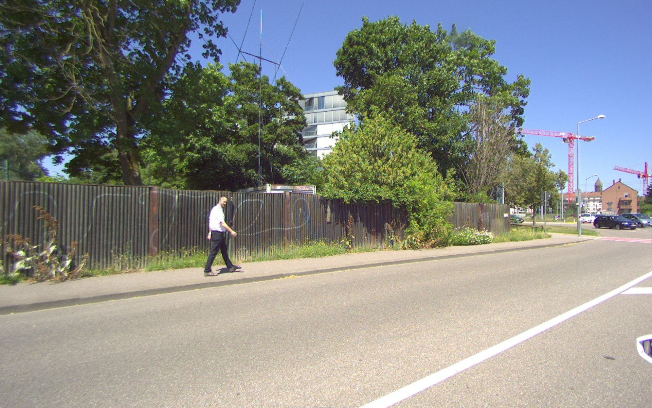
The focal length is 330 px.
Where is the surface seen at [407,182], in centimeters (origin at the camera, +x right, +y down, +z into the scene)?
(350, -104, 1482)

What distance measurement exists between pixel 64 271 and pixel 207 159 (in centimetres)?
2110

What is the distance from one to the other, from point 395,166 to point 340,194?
8.23 metres

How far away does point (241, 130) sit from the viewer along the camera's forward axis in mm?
28457

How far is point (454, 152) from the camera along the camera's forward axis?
79.6ft

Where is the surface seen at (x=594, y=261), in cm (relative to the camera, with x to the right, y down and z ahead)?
(841, 167, 1056)

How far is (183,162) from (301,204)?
19302mm

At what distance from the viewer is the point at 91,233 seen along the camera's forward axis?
795cm

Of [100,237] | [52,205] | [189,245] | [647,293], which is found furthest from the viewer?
[189,245]

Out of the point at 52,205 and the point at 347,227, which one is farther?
the point at 347,227

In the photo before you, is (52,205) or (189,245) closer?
(52,205)

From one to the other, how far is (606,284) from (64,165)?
74.7 ft

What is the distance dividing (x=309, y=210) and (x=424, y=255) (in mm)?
4215

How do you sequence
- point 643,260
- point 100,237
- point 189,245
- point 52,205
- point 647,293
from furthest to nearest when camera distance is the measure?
point 643,260, point 189,245, point 100,237, point 52,205, point 647,293

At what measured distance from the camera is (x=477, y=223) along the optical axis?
18.2 meters

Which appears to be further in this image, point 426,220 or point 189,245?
point 426,220

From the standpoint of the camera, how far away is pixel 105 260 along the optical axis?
8.07 meters

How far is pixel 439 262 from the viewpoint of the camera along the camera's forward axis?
1010 centimetres

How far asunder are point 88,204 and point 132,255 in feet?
4.96

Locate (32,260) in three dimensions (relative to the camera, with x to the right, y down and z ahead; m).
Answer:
(-6.48, 1.15, 7.32)

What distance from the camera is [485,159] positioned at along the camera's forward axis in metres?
22.7

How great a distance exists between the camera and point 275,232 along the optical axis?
35.7 feet

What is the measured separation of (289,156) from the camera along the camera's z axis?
113 feet
